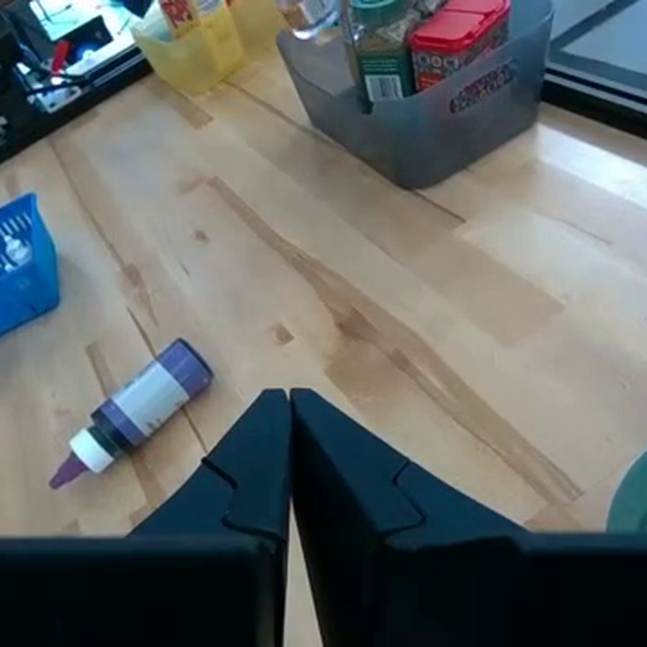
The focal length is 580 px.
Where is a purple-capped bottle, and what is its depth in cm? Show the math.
Position in the image: (177, 376)
Opposite edges: (50, 485), (198, 356)
Size in the image = √((198 − 50)² + (485 − 356)²) = 196 px
Actual size ≈ 12.0 cm
Depth = focal length × actual size ÷ size in the image = 580 × 12.0 ÷ 196 = 35.5 cm
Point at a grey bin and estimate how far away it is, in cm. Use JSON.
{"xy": [423, 133], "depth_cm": 39.5}
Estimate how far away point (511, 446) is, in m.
0.292
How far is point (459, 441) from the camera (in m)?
0.304
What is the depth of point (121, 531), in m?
0.339
